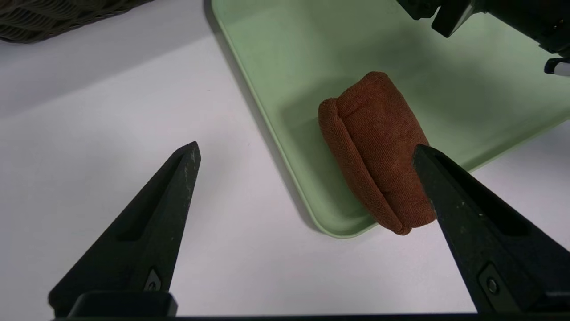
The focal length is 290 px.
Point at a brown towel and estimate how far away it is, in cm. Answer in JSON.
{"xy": [378, 147], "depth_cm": 21.7}
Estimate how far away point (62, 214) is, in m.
0.241
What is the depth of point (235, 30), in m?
0.270
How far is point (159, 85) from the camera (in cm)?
25.9
